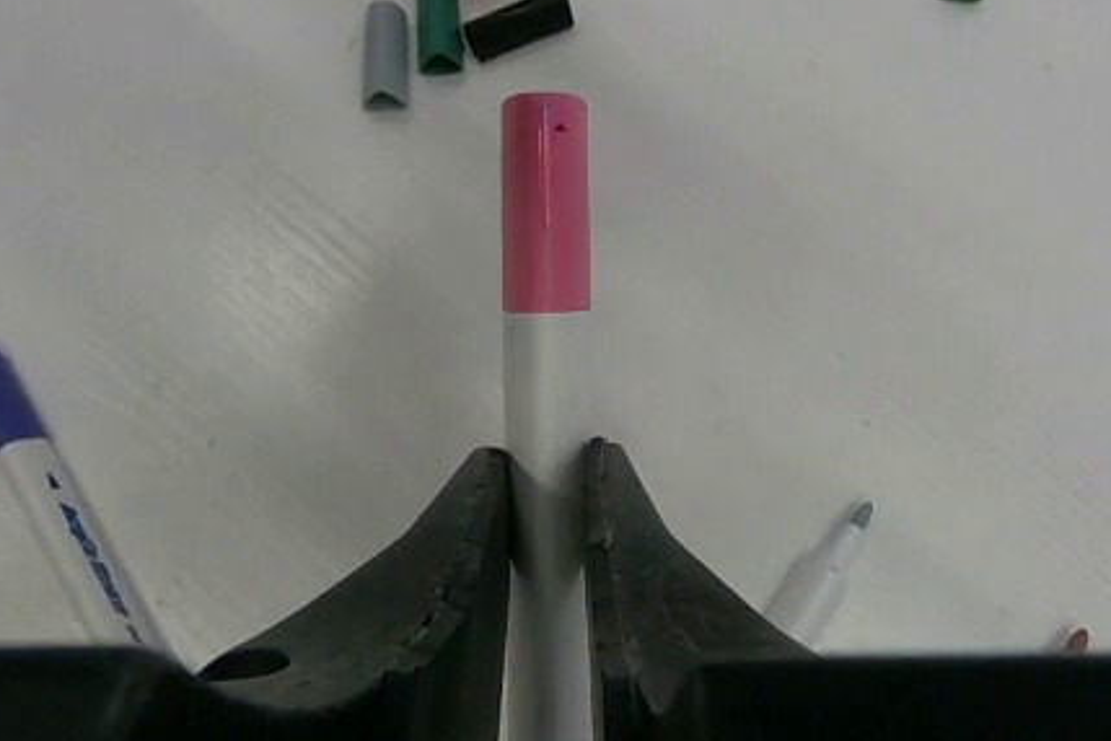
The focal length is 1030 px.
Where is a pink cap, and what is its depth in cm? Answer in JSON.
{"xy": [542, 130], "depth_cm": 13.9}
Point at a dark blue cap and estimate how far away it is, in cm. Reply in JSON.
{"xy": [1, 408], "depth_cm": 25.4}
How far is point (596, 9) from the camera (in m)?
0.30
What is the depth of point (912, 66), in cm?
29.2
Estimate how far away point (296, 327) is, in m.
0.27
